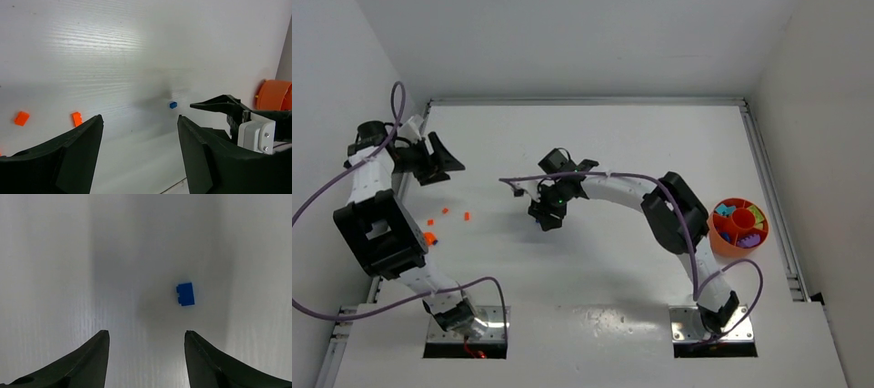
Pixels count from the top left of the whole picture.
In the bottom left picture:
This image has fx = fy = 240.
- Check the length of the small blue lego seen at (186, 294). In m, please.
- 0.017 m.
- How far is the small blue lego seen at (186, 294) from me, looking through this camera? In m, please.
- Around 0.169 m.
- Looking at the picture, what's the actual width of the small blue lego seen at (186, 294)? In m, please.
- I'd estimate 0.011 m.
